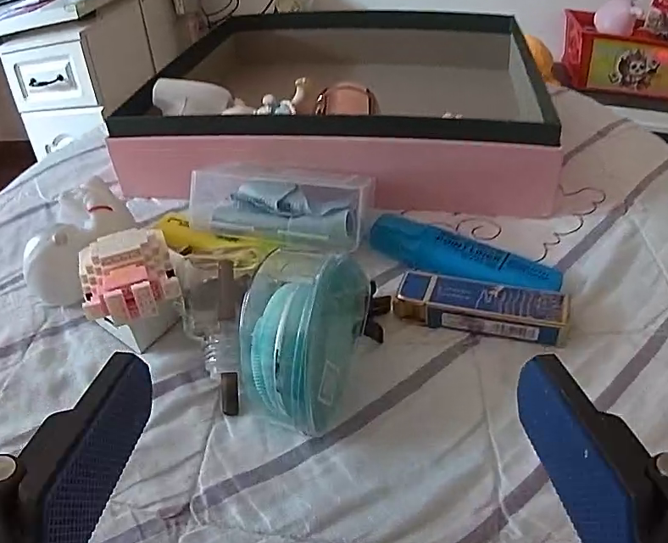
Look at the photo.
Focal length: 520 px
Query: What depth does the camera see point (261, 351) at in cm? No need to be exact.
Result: 19
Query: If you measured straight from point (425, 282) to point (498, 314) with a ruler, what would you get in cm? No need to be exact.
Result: 4
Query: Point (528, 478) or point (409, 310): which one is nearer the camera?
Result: point (528, 478)
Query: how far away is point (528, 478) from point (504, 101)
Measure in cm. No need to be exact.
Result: 32
